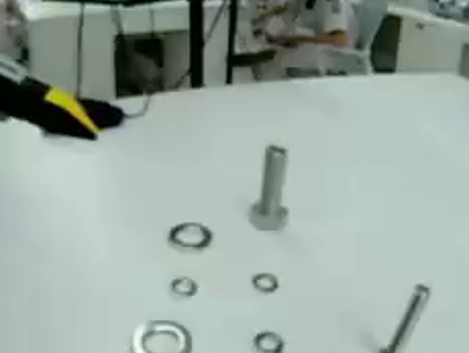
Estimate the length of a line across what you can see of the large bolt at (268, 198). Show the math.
Physical size ~ 6.8 cm
Edges: (268, 147), (268, 229)
Size in the image = 229 - 147 = 82 px
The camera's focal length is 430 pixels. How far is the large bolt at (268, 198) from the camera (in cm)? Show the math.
Distance from the camera = focal length * physical size / size in the image = 430 * 6.8 / 82 = 35.7 cm
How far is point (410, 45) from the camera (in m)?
2.987
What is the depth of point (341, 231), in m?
0.362
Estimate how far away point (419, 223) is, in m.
0.376
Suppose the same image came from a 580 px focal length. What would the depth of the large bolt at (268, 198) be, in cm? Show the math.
Distance from the camera = focal length * physical size / size in the image = 580 * 6.8 / 82 = 48.1 cm
